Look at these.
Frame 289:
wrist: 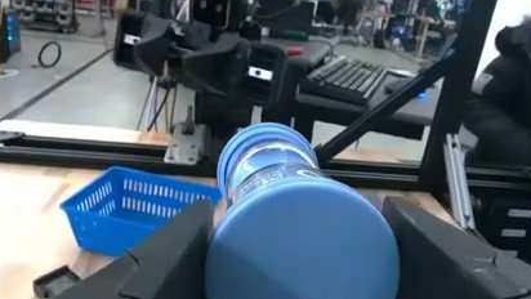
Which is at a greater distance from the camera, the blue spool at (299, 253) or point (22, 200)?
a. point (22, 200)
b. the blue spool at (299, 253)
a
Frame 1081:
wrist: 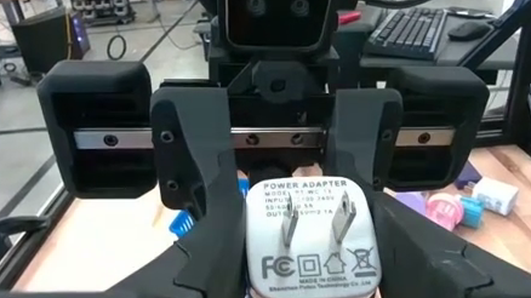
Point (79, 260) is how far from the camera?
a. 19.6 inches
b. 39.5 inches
a
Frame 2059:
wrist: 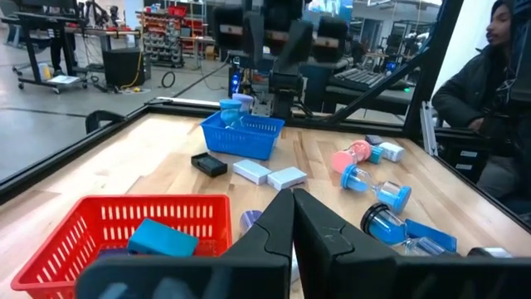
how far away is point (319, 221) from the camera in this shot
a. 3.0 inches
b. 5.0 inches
a
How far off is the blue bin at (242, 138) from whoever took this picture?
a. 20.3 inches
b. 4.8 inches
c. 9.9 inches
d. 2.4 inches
a
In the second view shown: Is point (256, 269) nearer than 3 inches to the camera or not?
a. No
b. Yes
a
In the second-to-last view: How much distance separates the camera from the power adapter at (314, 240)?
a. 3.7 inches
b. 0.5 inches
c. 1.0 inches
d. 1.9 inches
a
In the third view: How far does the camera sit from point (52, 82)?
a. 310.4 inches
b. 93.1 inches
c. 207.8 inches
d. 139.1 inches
d
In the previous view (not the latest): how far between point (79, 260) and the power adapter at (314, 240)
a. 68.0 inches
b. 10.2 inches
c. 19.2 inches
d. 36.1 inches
c
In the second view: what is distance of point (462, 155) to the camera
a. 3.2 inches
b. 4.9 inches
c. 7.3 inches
c
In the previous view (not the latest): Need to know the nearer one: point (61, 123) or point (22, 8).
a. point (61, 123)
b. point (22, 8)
a
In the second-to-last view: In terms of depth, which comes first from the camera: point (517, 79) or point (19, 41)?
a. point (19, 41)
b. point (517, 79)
b
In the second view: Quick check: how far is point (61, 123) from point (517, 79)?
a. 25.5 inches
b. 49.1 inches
a
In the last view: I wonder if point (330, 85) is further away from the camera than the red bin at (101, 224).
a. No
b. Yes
b
